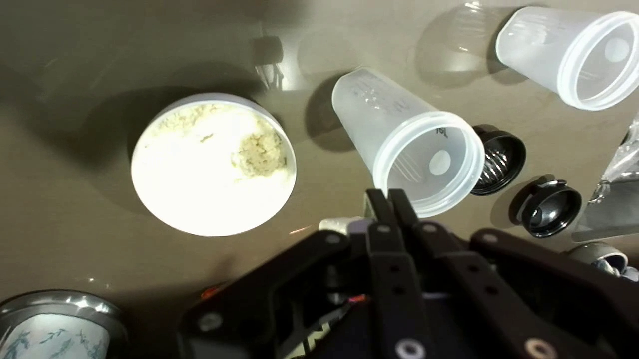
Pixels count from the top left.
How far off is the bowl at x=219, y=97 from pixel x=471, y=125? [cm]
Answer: It comes to 34.6cm.
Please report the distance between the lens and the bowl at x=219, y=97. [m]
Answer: About 0.351m from the camera.
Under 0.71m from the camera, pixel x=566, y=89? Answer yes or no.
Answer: yes
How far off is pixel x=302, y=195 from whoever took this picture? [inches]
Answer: I'd say 19.9in.
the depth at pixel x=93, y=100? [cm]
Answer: Pixel x=93, y=100 sits about 37.6cm away.
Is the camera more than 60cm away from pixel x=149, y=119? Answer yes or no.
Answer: no
